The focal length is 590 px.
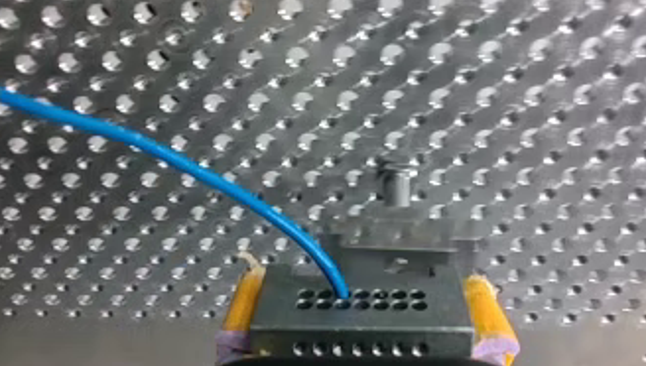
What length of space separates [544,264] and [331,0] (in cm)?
16.5

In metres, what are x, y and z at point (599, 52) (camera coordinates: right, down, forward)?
(0.111, -0.053, 0.235)

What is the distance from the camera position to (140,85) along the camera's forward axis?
0.268m

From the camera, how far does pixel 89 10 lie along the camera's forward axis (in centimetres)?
25.3

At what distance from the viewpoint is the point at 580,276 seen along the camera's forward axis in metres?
0.294

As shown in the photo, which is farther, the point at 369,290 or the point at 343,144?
the point at 343,144

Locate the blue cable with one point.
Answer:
(162, 154)

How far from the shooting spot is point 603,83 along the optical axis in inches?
9.49

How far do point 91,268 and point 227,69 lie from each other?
0.481 ft

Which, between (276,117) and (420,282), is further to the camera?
(276,117)

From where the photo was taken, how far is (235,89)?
26.3 cm

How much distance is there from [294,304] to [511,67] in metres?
0.164

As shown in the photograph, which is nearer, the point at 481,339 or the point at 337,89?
the point at 481,339

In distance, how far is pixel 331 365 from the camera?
0.306ft

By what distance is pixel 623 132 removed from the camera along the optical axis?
25.4cm

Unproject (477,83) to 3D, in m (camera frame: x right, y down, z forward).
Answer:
(0.065, -0.042, 0.248)

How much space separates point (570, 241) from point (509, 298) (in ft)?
0.149

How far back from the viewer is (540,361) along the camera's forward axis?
32.8 centimetres
